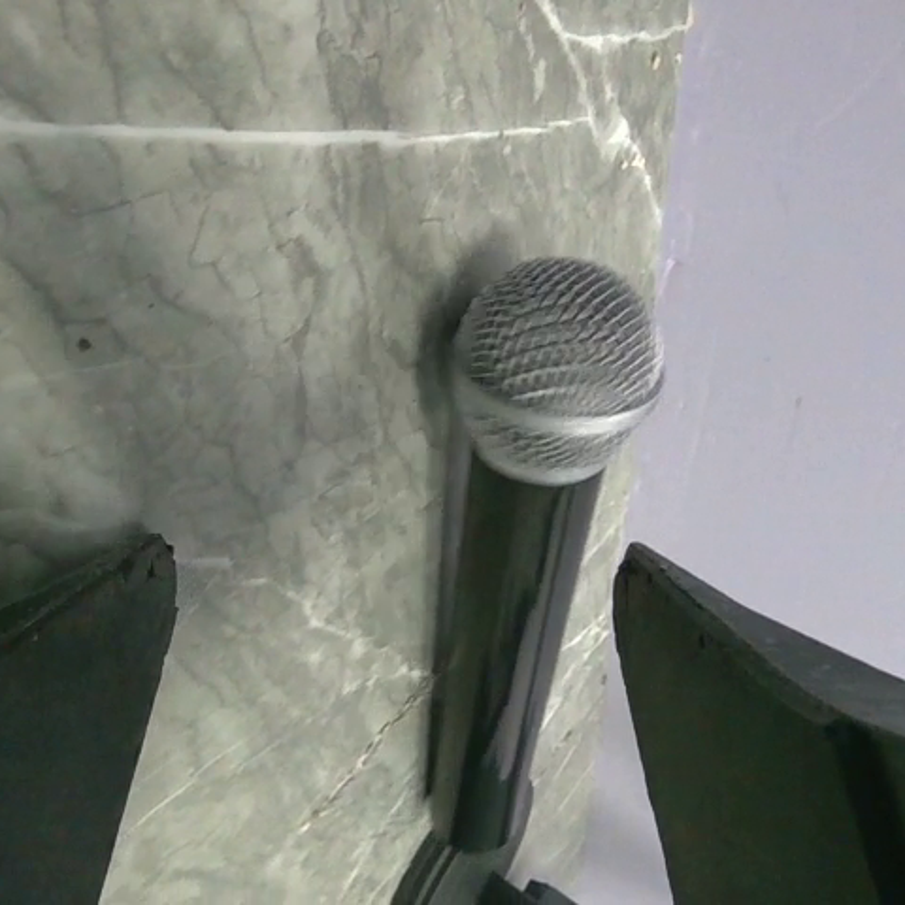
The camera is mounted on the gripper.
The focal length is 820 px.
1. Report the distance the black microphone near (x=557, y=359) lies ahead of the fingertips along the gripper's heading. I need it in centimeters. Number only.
5.1
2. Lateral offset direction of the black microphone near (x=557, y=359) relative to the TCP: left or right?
right
